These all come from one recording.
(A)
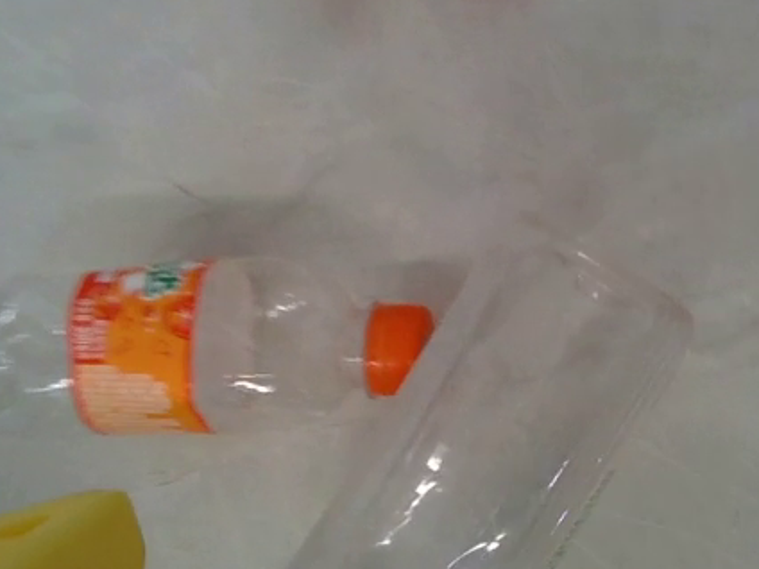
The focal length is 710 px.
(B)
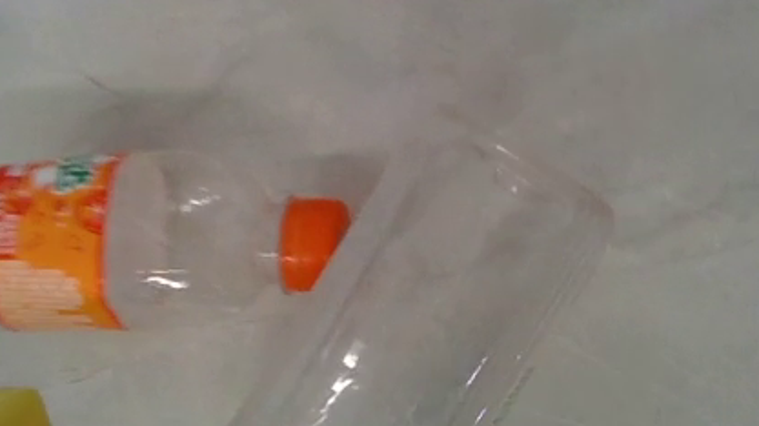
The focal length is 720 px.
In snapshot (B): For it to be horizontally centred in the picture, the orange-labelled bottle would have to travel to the right.
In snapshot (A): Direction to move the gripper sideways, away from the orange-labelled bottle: right.
